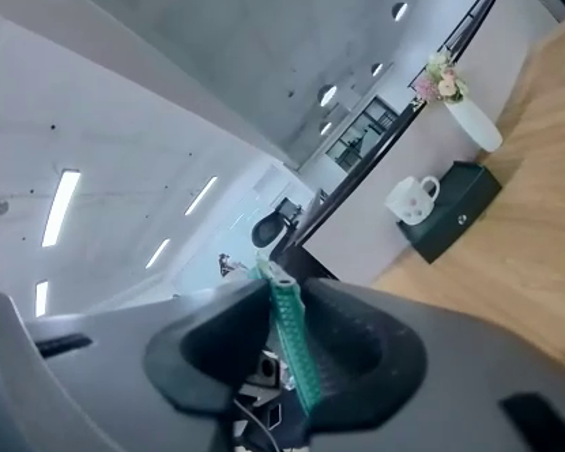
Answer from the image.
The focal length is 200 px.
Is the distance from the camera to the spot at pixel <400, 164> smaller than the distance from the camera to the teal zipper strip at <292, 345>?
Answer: No
